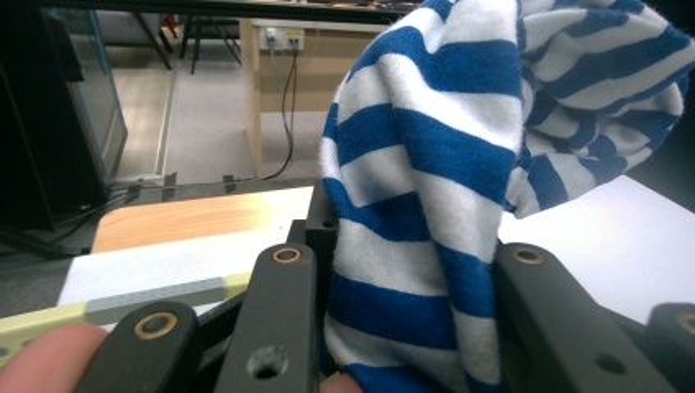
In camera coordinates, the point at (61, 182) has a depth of 123 cm.
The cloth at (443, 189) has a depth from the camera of 7 cm.
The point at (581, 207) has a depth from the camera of 51 cm.
